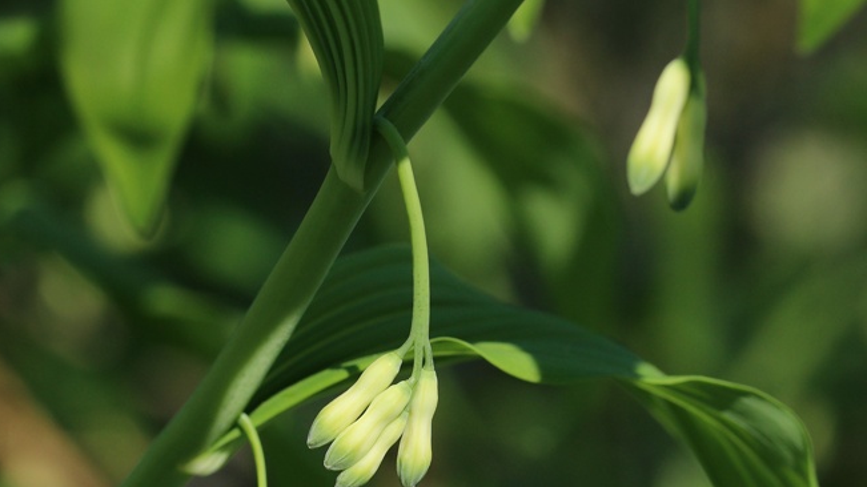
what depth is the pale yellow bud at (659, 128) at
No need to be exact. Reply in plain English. The depth of the pale yellow bud at (659, 128) is 0.23 metres.
